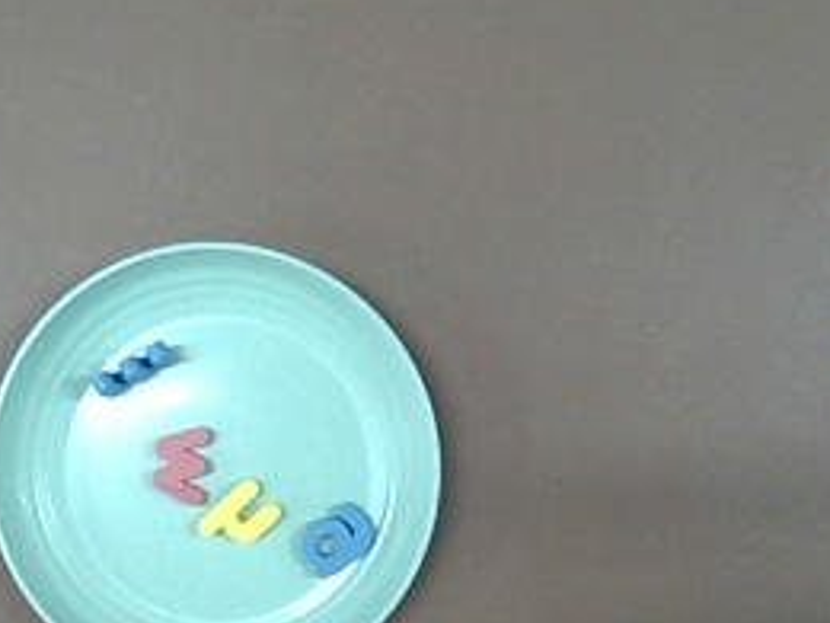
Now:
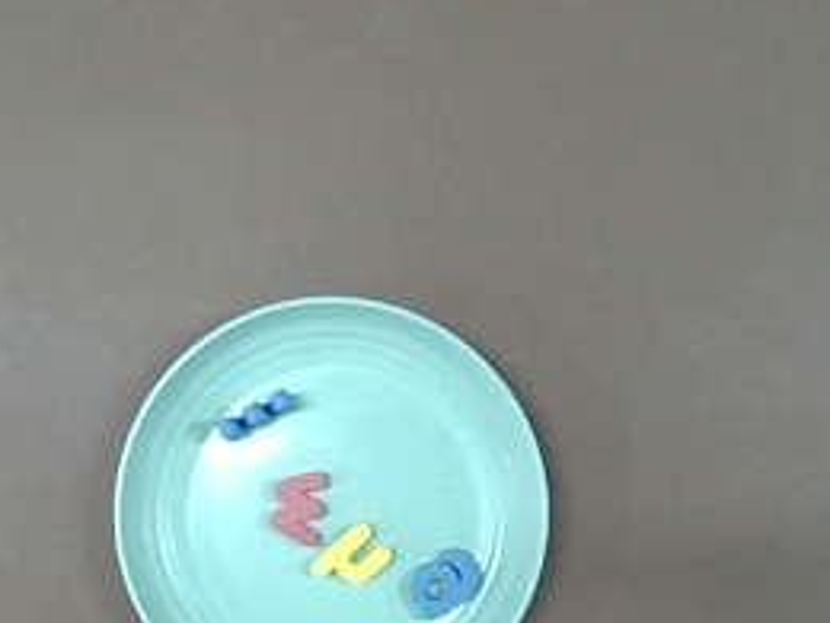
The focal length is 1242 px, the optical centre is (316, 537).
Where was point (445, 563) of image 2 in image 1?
[337, 519]
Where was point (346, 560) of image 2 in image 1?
[233, 519]
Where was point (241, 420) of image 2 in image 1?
[117, 375]
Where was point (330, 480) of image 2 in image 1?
[214, 436]
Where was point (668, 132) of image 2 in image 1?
[557, 61]
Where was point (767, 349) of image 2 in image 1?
[663, 287]
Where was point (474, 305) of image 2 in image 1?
[359, 247]
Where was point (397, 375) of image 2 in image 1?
[280, 323]
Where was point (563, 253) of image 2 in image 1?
[450, 191]
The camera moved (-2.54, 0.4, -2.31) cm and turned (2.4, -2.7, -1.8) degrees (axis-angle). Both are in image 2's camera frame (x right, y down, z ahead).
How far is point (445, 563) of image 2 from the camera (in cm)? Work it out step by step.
Match in image 1: (337, 519)
Lens distortion: small
With the camera's turn undone = (337, 519) rotated by (-2.4, 2.7, 1.8) degrees = (395, 573)
Parallax in x = 395 - 445 = -50 px
Pixels from centre = 395 - 316 = 79 px
Depth = (focal length · move right - pixels from centre · move ahead) / parallax = (1242 · (-2.54) - 79 · (-2.31)) / (-50) = (-3154.68 - (-182.49)) / (-50) = -2972.19 / (-50) = 59.4 cm
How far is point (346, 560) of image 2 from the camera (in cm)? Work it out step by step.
Match in image 1: (233, 519)
Lens distortion: small
With the camera's turn undone = (233, 519) rotated by (-2.4, 2.7, 1.8) degrees = (291, 569)
Parallax in x = 291 - 346 = -55 px
Pixels from centre = 291 - 316 = -25 px
Depth = (focal length · move right - pixels from centre · move ahead) / parallax = (1242 · (-2.54) - (-25) · (-2.31)) / (-55) = (-3154.68 - 57.75) / (-55) = -3212.43 / (-55) = 58.4 cm
